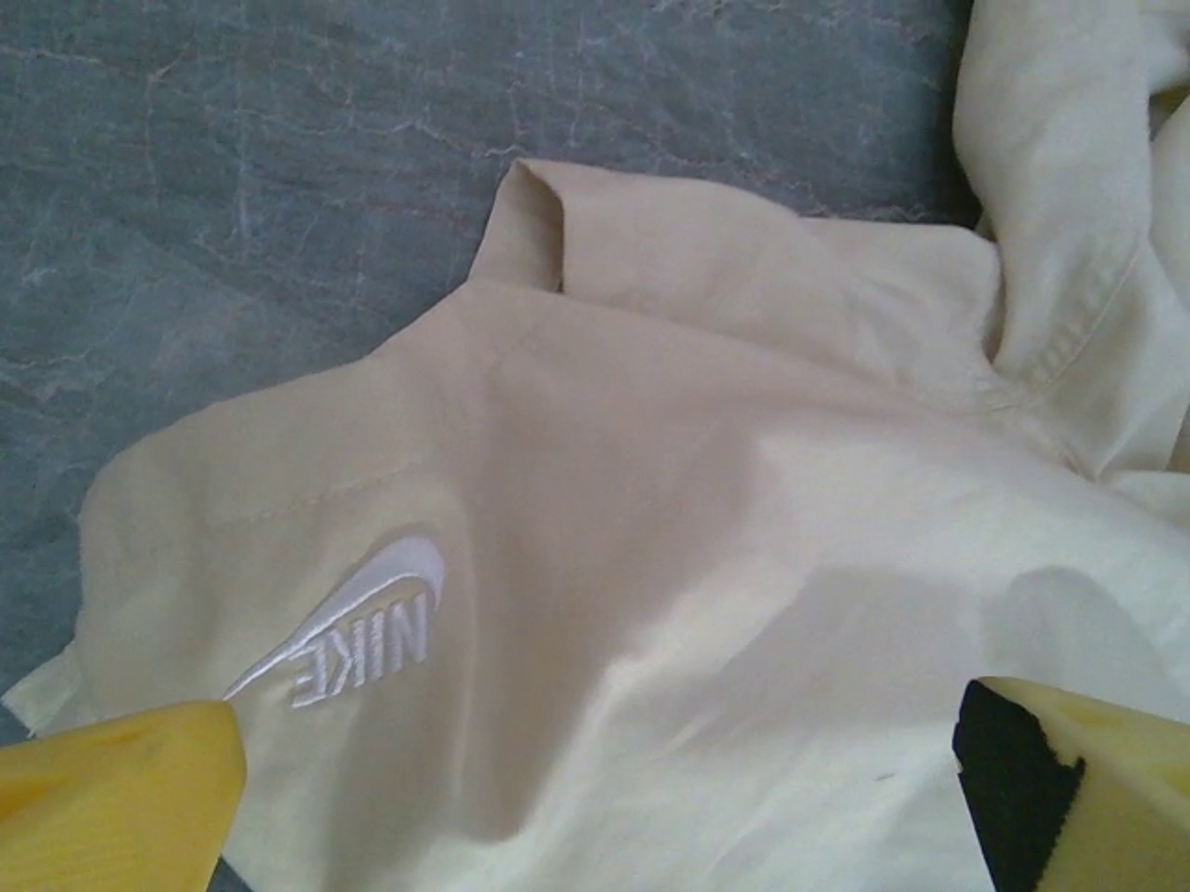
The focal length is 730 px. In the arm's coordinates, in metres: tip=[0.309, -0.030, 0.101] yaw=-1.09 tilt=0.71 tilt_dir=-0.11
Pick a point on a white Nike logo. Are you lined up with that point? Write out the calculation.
White Nike logo: pixel (354, 623)
Where the gripper would land if lowered straight down: (459, 648)
Gap right in the picture ~ -0.021 m
Gap up in the picture ~ 0.005 m
Picture right, in the arm's axes = (cos(yaw), sin(yaw)) = (cos(-1.09), sin(-1.09)) = (0.462, -0.887)
Picture up, in the arm's axes = (-sin(yaw), cos(yaw)) = (0.887, 0.462)
Move = gap right * picture right + gap up * picture up = -0.021 * (0.462, -0.887) + 0.005 * (0.887, 0.462) = (-0.005, 0.021) m
Target = tip + move = (0.309, -0.030) + (-0.005, 0.021) = (0.304, -0.009) m
Length of the move = sqrt((-0.005)**2 + 0.021**2) = 0.022 m
Lined up (within 0.02 m)? 0.022 >= 0.02, so no
